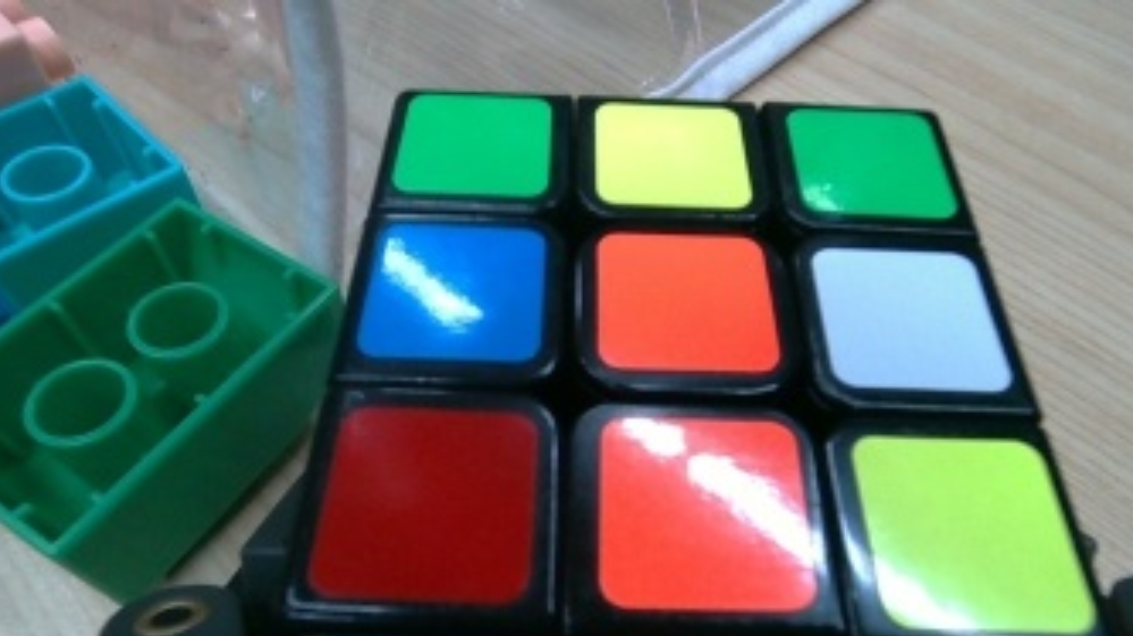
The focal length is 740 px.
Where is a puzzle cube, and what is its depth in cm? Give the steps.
Location: (678, 365)
Opposite edges: (321, 428), (1036, 428)
Size in pixels = 1036 − 321 = 715 px
Actual size ≈ 4.9 cm
Depth = focal length × actual size / size in pixels = 740 × 4.9 / 715 = 5.1 cm
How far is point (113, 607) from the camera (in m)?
0.101
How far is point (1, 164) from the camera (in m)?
0.119
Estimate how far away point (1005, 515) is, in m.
0.047
